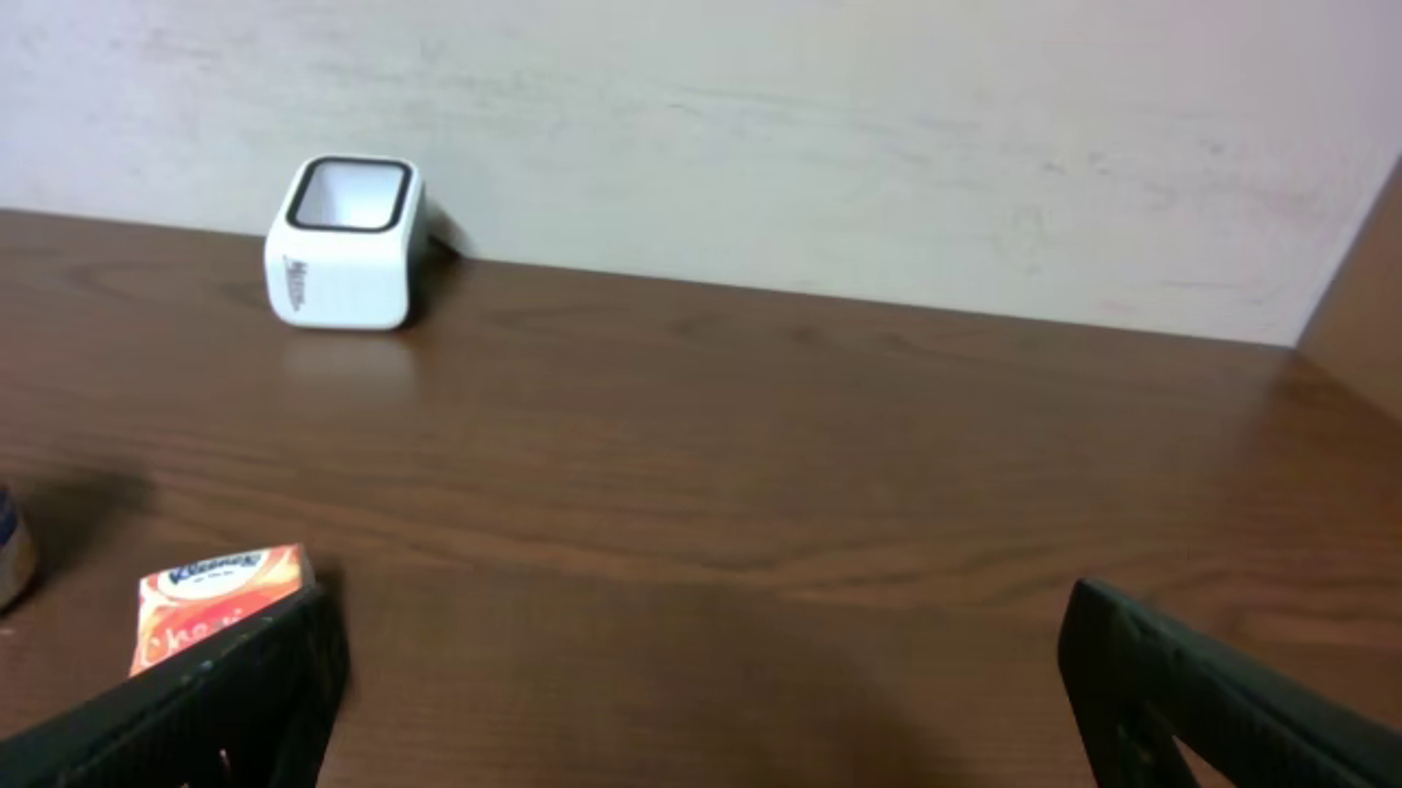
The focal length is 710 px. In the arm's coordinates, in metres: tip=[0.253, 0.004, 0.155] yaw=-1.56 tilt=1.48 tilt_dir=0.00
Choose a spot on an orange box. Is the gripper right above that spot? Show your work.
Orange box: pixel (207, 594)
Going straight down, the gripper lands: below the picture
Gap right in the picture ~ -0.164 m
Gap up in the picture ~ 0.115 m
Picture right, in the arm's axes = (cos(yaw), sin(yaw)) = (cos(-1.56), sin(-1.56)) = (0.011, -1.000)
Picture up, in the arm's axes = (-sin(yaw), cos(yaw)) = (1.000, 0.011)
Move = gap right * picture right + gap up * picture up = -0.164 * (0.011, -1.000) + 0.115 * (1.000, 0.011) = (0.113, 0.165) m
Target = tip + move = (0.253, 0.004) + (0.113, 0.165) = (0.366, 0.169) m
Length of the move = sqrt(0.113**2 + 0.165**2) = 0.200 m
Lined up (within 0.02 m)? 0.200 >= 0.02, so no
